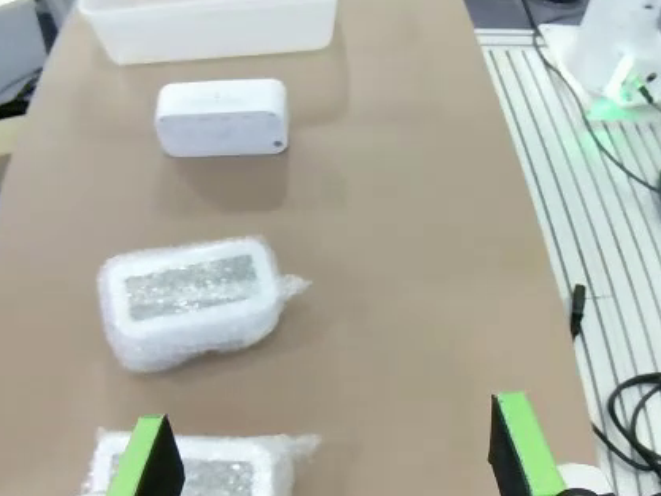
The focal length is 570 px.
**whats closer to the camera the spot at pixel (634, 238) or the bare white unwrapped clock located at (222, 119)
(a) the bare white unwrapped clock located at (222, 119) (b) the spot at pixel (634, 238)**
a

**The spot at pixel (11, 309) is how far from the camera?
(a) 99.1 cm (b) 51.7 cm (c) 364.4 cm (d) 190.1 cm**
b

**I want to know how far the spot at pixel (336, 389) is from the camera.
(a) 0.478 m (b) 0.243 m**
a

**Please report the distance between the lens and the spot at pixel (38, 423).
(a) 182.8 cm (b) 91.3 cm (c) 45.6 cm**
c

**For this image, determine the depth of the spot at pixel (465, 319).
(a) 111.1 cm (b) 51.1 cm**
b

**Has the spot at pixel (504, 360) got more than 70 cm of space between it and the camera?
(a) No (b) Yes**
a

